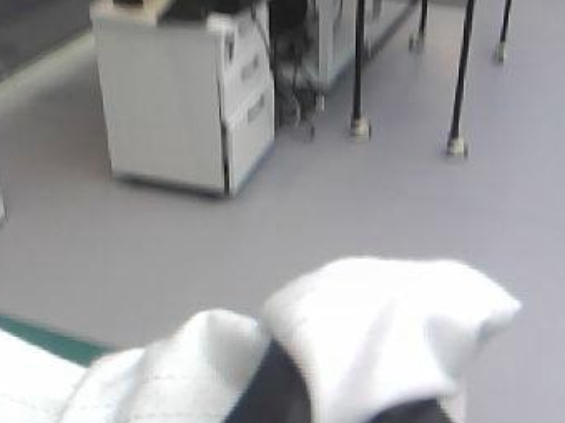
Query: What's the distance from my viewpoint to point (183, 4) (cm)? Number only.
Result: 238.5
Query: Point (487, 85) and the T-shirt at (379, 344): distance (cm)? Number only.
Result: 350.6
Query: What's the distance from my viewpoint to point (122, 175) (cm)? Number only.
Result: 279.8
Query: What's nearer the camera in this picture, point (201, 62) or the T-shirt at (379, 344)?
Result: T-shirt at (379, 344)
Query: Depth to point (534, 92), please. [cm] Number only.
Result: 338.6
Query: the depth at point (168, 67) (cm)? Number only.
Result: 244.9
